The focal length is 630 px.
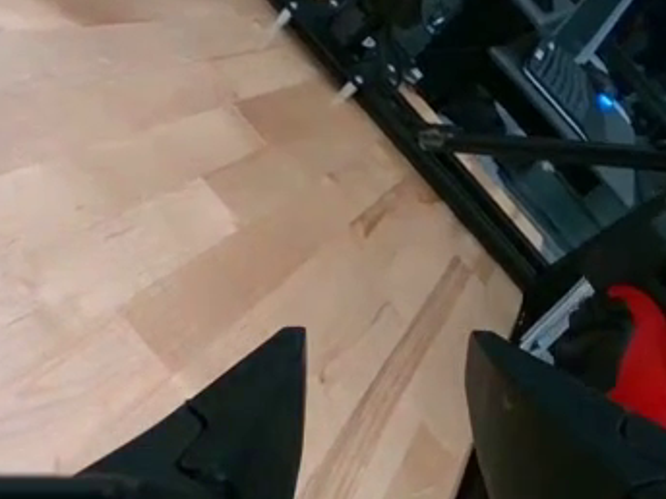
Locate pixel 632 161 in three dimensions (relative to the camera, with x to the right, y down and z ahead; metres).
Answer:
(0.288, -0.085, 0.603)

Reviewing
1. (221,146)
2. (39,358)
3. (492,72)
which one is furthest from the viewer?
(492,72)

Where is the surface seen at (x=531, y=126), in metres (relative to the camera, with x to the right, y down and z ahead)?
(0.333, -0.207, 1.053)

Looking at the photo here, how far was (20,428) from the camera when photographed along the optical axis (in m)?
0.26

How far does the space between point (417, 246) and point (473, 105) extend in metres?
0.60

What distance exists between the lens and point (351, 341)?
17.64 inches

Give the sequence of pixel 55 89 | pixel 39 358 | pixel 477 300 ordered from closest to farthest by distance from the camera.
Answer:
pixel 39 358
pixel 55 89
pixel 477 300

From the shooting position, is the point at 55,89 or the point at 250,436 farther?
the point at 55,89

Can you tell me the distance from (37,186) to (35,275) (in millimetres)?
59

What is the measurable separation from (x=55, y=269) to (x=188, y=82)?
23.2 cm

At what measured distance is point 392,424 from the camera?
0.43m

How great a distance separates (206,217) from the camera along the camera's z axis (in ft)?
1.38

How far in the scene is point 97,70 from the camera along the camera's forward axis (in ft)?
1.41

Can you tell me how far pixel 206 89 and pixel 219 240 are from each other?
158 millimetres

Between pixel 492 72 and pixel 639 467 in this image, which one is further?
pixel 492 72

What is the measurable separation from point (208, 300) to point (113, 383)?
8.8 centimetres

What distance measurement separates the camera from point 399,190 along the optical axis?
25.29 inches

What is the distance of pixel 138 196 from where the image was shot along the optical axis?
388 mm

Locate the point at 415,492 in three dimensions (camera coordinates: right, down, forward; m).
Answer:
(0.053, 0.157, 0.406)

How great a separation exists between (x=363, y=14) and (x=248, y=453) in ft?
2.19

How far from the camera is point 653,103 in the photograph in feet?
10.57

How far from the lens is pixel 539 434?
77mm
